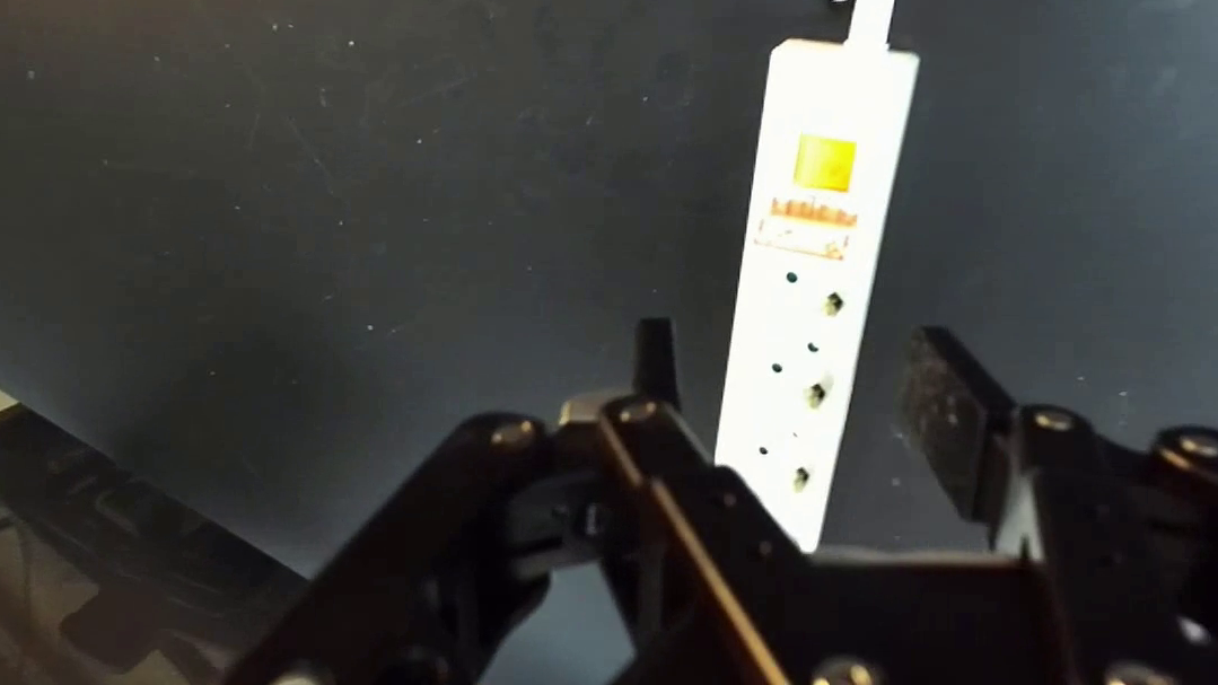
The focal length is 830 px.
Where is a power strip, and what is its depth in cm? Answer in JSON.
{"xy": [838, 85], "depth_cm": 32.2}
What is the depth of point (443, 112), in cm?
40.6
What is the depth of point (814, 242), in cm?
34.1
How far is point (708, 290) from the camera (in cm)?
38.8
